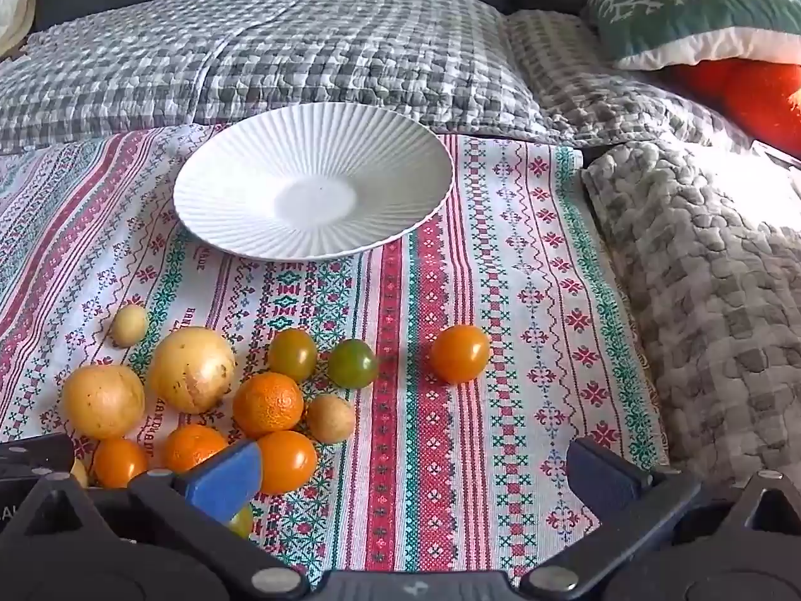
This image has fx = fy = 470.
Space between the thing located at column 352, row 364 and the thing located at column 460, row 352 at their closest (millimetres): 32
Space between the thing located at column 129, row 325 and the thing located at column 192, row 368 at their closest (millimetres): 46
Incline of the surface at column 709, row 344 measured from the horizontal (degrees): 55
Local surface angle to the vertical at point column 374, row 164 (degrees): 65
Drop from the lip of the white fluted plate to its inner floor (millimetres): 34
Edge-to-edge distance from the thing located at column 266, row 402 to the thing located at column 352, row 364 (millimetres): 24
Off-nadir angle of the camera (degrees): 40
